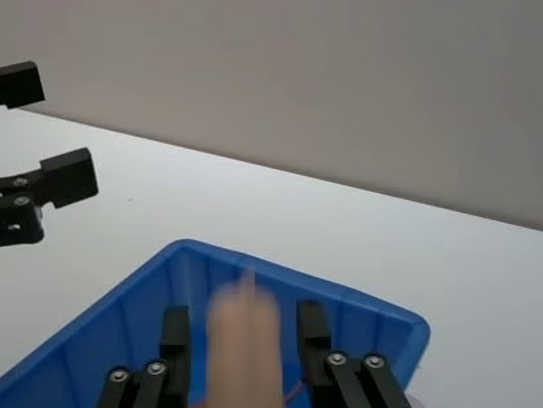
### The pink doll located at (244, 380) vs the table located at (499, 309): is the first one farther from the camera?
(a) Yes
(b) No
(b) No

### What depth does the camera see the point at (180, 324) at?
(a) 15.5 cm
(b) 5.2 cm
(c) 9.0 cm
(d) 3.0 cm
(a) 15.5 cm

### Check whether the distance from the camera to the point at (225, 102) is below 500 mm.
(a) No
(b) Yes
(a) No

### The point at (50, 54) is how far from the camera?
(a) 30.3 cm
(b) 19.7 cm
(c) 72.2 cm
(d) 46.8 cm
(c) 72.2 cm

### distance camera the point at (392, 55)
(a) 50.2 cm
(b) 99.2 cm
(a) 50.2 cm

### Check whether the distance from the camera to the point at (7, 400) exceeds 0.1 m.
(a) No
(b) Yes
(b) Yes

